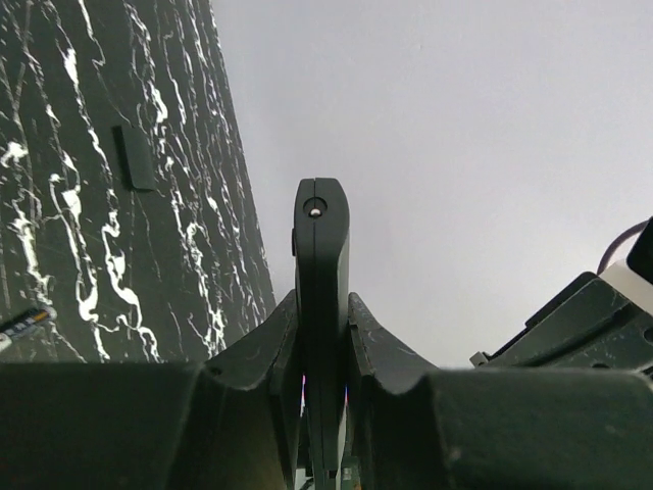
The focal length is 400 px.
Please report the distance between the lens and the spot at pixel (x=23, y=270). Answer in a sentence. From the viewpoint of this photo, the spot at pixel (x=23, y=270) is 23.5 centimeters away.
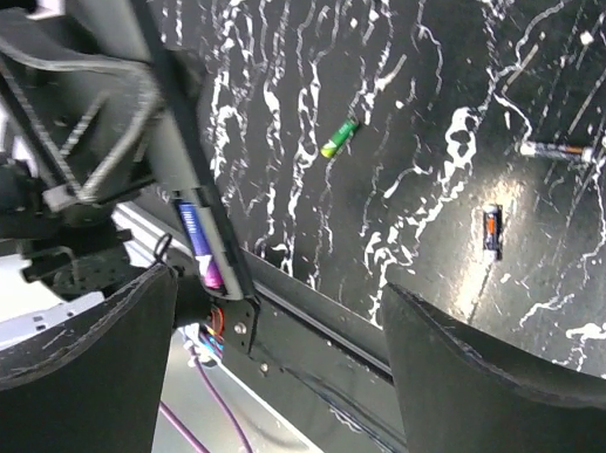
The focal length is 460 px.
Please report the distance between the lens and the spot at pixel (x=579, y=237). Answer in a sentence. From the viewpoint of this photo, the spot at pixel (x=579, y=237) is 31.0 centimeters away.
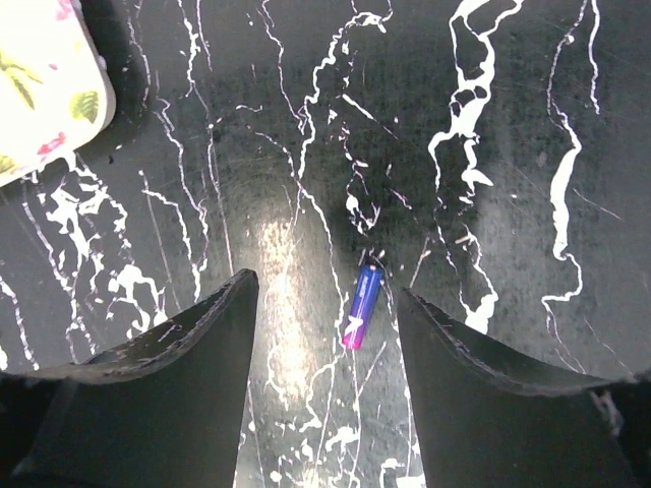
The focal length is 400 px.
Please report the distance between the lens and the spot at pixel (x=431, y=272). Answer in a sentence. From the viewpoint of this photo, the spot at pixel (x=431, y=272) is 19.3 centimeters away.
